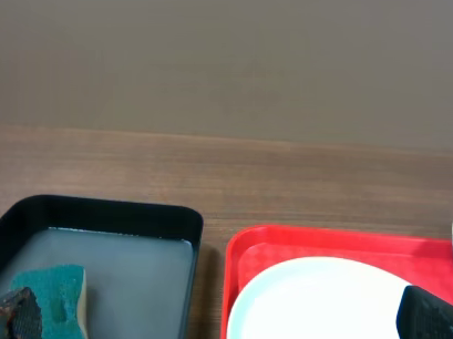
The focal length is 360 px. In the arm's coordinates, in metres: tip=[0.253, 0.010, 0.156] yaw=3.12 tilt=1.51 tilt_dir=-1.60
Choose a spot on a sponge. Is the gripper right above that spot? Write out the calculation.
Sponge: pixel (58, 283)
Going straight down, the gripper lands: below the image
Offset right in the image ≈ -0.115 m
Offset up in the image ≈ 0.133 m
Image right, in the arm's axes = (cos(yaw), sin(yaw)) = (cos(3.12), sin(3.12)) = (-1.000, 0.022)
Image up, in the arm's axes = (-sin(yaw), cos(yaw)) = (-0.022, -1.000)
Move = offset right × image right + offset up × image up = -0.115 × (-1.000, 0.022) + 0.133 × (-0.022, -1.000) = (0.112, -0.136) m
New position = tip + move = (0.253, 0.010) + (0.112, -0.136) = (0.365, -0.126) m
Distance to move = √(0.112² + (-0.136)²) = 0.176 m
Lined up (within 0.02 m)? 0.176 ≥ 0.02, so no
